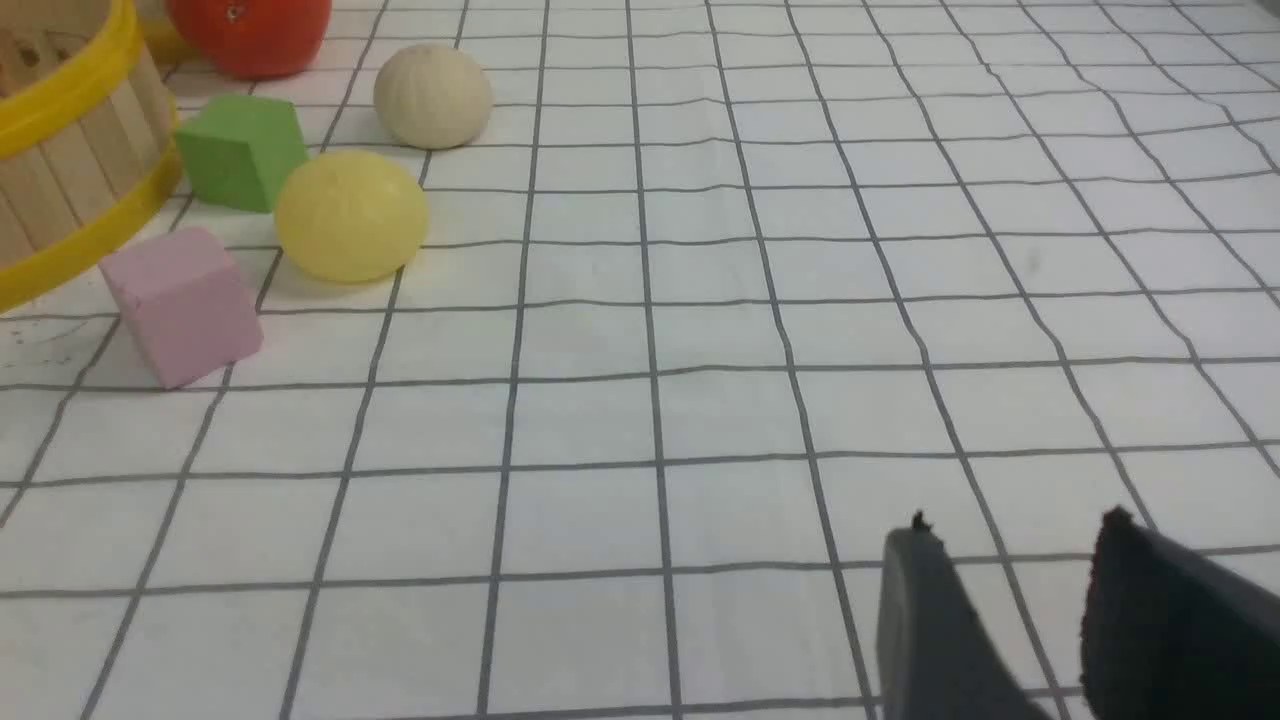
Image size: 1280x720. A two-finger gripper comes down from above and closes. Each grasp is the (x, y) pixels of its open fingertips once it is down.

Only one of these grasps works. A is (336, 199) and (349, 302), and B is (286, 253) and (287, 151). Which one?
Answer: A

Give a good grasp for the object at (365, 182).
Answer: [[265, 281], [444, 203]]

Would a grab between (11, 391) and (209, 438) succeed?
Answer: No

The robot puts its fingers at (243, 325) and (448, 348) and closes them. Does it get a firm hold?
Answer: No

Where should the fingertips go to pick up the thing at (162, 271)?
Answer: [[105, 367], [276, 293]]

